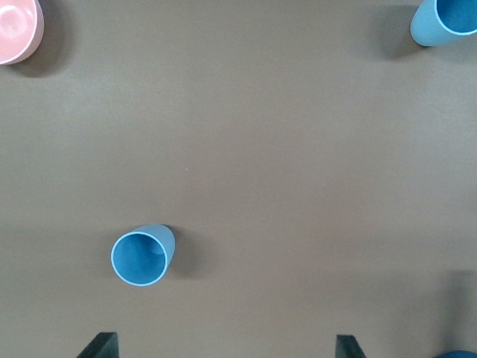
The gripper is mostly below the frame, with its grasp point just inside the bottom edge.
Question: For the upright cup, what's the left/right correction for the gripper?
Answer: 160 millimetres left.

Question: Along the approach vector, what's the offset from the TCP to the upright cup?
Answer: ~415 millimetres.

